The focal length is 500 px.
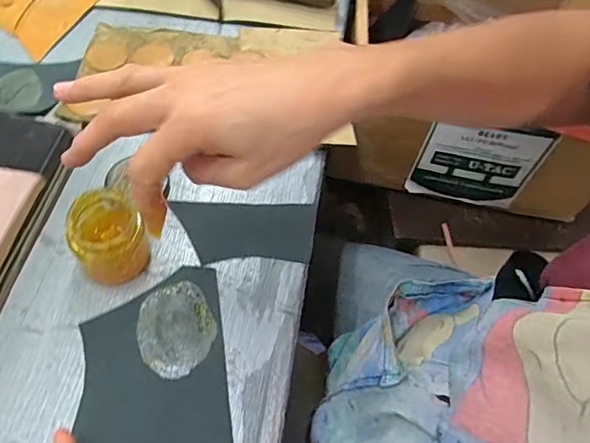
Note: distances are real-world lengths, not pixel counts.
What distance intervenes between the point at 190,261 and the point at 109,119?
0.178 metres

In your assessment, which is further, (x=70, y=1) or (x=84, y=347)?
(x=70, y=1)

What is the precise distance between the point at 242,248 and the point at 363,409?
16.5 cm

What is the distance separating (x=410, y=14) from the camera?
0.841 m

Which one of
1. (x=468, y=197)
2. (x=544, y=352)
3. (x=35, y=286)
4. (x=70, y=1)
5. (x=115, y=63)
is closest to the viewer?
(x=544, y=352)

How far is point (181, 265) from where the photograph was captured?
0.421 metres

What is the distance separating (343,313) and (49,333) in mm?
368

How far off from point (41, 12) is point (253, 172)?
1.502 ft

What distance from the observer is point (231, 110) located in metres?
0.254

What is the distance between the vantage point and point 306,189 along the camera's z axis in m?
0.465

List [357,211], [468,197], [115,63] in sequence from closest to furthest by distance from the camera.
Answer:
[115,63], [468,197], [357,211]

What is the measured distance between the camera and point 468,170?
26.44 inches

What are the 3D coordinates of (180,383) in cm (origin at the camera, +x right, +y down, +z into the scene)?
(-8.6, 11.7, 37.7)

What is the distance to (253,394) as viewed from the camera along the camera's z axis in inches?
15.06

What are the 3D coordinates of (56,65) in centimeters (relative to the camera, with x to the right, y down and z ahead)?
(-26.7, -17.3, 51.0)

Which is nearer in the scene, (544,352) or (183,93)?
(183,93)

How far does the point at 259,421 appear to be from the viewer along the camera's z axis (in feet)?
1.229

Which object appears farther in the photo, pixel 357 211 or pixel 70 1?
pixel 357 211

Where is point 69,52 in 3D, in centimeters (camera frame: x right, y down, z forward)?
(-25.7, -19.1, 52.0)

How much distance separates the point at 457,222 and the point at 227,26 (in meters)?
0.406

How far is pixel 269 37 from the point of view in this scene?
0.557 meters

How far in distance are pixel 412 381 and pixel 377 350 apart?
48 mm

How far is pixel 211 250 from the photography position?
432mm
